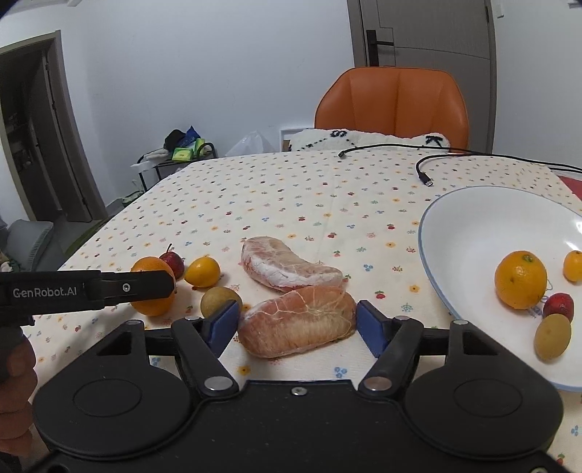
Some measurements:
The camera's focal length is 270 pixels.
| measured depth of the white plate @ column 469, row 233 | 19 cm. |
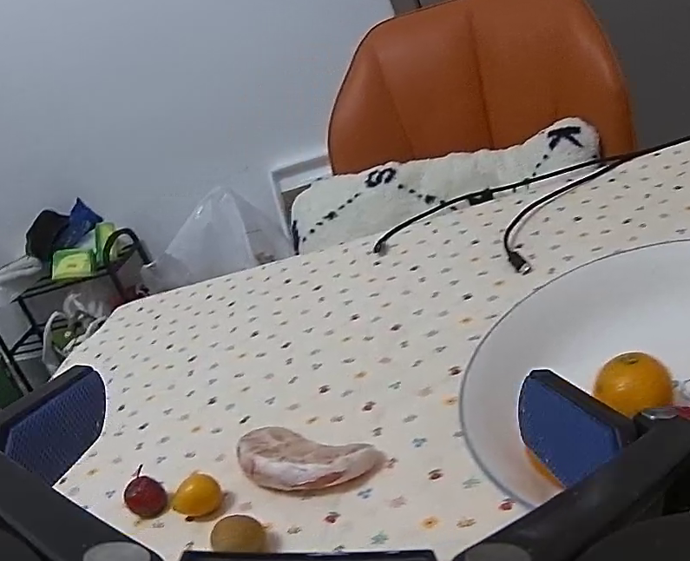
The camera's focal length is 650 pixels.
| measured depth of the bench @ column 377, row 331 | 46 cm. |
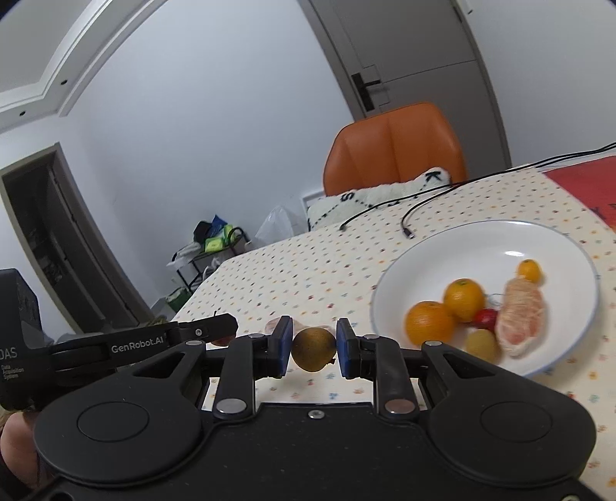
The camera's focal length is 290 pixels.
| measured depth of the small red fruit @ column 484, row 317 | 19 cm. |
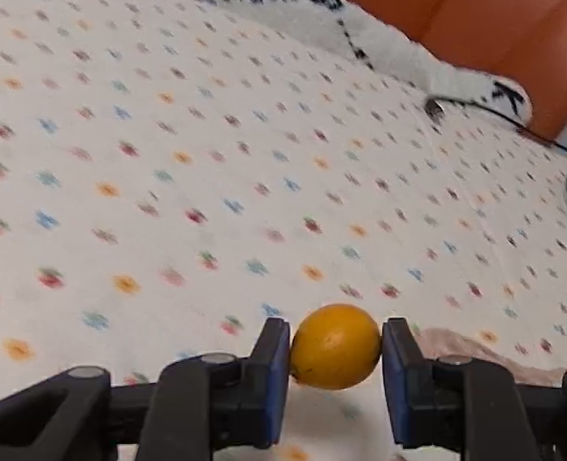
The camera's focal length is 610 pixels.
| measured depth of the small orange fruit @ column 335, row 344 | 14 cm. |
